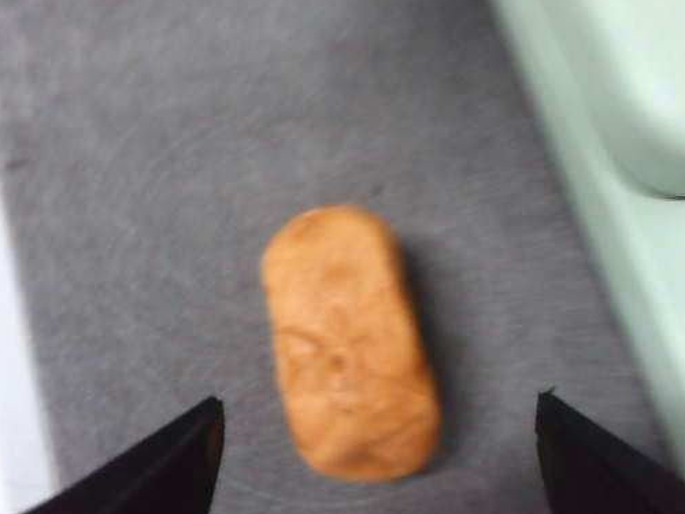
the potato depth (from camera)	19.2 cm
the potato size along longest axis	9.1 cm
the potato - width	4.7 cm
